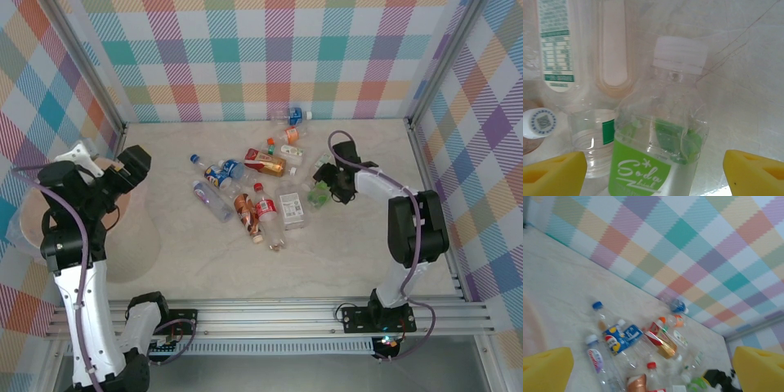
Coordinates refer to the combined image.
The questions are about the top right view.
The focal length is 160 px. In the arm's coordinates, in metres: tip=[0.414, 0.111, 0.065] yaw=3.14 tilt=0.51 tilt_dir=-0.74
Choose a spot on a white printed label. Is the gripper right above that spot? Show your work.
White printed label: at (557, 45)
Going straight down, the gripper lands at: (654, 159)
Gap right in the image ≈ -0.061 m
Gap up in the image ≈ 0.068 m
Image right, in the arm's axes = (cos(yaw), sin(yaw)) = (cos(3.14), sin(3.14)) = (-1.000, 0.002)
Image up, in the arm's axes = (-sin(yaw), cos(yaw)) = (-0.002, -1.000)
Move = gap right × image right + gap up × image up = -0.061 × (-1.000, 0.002) + 0.068 × (-0.002, -1.000) = (0.061, -0.068) m
New position = tip + move = (0.414, 0.111) + (0.061, -0.068) = (0.475, 0.043) m
Length of the move = √(0.061² + (-0.068)²) = 0.091 m
Lined up (within 0.02 m)? 0.091 ≥ 0.02, so no
